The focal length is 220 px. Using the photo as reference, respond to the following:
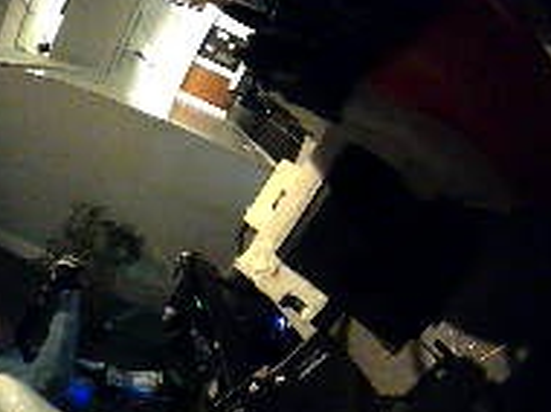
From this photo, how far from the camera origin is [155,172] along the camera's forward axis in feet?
5.15

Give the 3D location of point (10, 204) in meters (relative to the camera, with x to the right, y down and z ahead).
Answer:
(-2.588, -0.062, 1.138)

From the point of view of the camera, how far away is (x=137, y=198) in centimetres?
159.9

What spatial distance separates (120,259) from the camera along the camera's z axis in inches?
66.86

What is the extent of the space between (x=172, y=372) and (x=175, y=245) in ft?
4.51

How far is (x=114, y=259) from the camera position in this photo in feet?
5.52

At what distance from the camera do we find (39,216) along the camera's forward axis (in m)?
1.31

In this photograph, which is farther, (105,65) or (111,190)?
(105,65)

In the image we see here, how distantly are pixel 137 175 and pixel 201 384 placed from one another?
1575 millimetres

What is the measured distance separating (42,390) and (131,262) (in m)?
1.67

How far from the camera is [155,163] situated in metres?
1.55

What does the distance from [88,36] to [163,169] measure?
122.61 inches

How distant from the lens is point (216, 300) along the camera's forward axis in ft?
2.52

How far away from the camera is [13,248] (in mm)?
1271

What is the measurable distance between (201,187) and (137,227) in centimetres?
70.7

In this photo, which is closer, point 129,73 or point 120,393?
point 120,393

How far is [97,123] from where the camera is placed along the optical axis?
1.27 m

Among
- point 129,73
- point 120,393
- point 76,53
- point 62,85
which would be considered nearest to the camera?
point 120,393

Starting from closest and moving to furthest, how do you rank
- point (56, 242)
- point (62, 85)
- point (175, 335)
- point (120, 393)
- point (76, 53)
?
1. point (120, 393)
2. point (175, 335)
3. point (62, 85)
4. point (56, 242)
5. point (76, 53)

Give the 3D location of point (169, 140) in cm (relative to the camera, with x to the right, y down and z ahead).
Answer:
(-78.3, -51.9, 151.9)

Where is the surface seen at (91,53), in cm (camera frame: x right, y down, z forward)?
(-264.0, -252.7, 219.9)

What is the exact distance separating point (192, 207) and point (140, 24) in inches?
139.38

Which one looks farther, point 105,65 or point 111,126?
point 105,65
